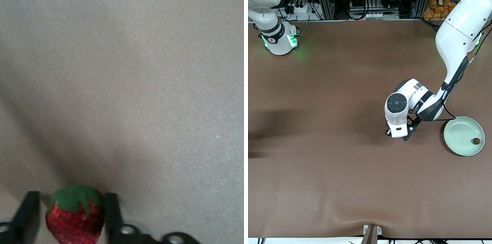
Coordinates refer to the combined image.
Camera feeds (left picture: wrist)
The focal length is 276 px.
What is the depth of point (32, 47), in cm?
15.0
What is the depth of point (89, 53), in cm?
14.7
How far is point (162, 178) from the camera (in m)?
0.15
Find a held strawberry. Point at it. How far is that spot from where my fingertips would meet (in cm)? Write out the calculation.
Where the fingertips would meet: pixel (71, 218), depth ≈ 16.4 cm
Held strawberry: pixel (74, 228), depth ≈ 13.7 cm
Ahead = object depth − fingertip depth = 13.7 − 16.4 = -2.7 cm
Right of the fingertips ≈ 0.3 cm
Down from the fingertips ≈ -0.5 cm
Distance = √(ahead² + right² + down²) = √((-2.7)² + 0.3² + (-0.5)²) = 2.8 cm
